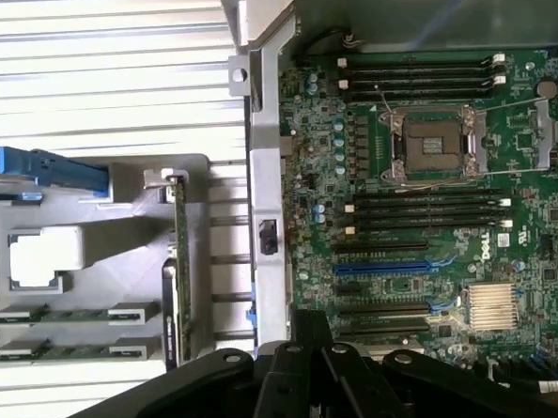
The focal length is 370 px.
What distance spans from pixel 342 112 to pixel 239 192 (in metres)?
0.130

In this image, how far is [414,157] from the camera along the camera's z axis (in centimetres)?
35.6

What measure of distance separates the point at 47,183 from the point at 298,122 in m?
0.217

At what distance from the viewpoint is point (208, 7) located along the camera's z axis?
38.0cm

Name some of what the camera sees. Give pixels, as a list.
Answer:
- grey plastic holder [122, 256]

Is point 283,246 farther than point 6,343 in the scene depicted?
No

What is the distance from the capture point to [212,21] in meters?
0.380

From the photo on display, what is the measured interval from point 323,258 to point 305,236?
28 mm

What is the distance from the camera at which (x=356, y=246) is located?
0.354m

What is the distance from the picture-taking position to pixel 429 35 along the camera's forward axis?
325mm

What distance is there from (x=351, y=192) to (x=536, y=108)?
0.170 metres

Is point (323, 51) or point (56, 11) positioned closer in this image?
point (323, 51)

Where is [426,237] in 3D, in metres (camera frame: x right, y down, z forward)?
(0.144, 0.028, 0.360)

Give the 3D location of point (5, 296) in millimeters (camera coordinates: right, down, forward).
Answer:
(-278, 89, 373)

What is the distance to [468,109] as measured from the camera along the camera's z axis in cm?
35.3

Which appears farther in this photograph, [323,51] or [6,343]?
[6,343]

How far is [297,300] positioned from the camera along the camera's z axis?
0.362 m

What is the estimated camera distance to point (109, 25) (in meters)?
0.382
